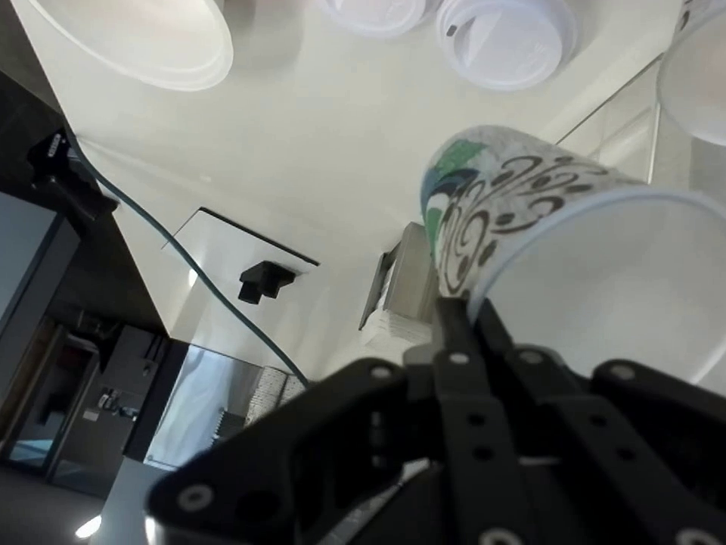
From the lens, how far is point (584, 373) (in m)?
0.200

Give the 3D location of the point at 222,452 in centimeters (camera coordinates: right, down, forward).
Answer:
(-2.4, 3.1, 9.5)

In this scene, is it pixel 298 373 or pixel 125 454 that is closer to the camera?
pixel 298 373

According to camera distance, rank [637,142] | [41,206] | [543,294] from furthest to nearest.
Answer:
[41,206] > [637,142] > [543,294]

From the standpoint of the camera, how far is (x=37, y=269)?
3.748 meters

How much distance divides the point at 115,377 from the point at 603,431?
7472 mm

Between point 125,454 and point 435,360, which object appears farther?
point 125,454

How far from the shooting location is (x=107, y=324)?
6929 millimetres

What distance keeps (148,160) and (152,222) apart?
0.263 feet

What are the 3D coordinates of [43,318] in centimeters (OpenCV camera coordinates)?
(-233.5, 33.5, 404.6)

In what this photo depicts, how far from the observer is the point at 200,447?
7.038ft

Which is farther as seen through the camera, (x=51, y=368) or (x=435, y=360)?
(x=51, y=368)

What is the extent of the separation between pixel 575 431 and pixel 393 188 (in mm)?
533

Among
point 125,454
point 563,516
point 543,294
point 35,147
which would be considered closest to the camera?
point 563,516

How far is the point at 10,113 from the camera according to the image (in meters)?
3.001

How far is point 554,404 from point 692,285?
0.113m

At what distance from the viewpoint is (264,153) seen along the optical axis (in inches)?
24.45

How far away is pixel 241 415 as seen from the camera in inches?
86.67

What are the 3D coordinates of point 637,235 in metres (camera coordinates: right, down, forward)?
(0.093, -0.013, 0.188)

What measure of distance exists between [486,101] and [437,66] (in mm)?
51

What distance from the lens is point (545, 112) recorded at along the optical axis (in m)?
0.436

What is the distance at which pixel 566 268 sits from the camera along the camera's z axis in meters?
0.206

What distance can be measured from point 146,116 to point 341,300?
554mm
